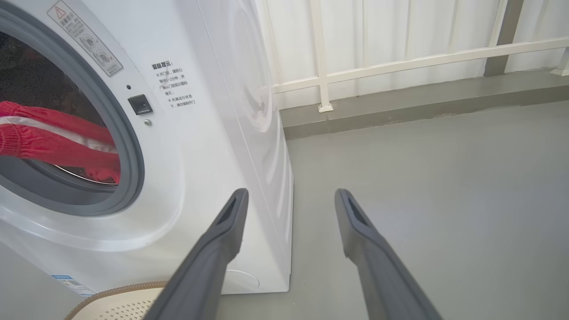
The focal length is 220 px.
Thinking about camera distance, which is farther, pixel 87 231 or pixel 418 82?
pixel 418 82

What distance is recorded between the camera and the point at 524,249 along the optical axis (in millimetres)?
415

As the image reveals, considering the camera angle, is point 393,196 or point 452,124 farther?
point 452,124

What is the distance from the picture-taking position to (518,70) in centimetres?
93.5

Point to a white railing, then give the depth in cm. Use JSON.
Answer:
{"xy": [399, 65], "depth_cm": 89.7}

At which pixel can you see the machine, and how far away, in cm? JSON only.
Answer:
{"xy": [213, 133], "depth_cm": 23.9}

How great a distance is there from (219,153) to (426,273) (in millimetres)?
465

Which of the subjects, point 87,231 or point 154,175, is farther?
point 87,231

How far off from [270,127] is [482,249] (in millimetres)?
511

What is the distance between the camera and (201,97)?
0.714 feet

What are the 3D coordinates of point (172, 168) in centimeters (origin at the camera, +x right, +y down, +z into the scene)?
(-14.9, 1.2, 29.1)

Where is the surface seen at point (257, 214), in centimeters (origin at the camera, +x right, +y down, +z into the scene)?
(-3.8, 7.9, 31.2)

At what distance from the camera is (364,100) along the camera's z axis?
1.016 m

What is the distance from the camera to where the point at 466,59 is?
2.850 feet

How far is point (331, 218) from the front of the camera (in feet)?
1.956

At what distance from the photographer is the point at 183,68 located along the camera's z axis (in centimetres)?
20.3

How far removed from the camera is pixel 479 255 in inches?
16.99

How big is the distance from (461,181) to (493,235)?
18.0 centimetres

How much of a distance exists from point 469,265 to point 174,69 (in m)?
0.598
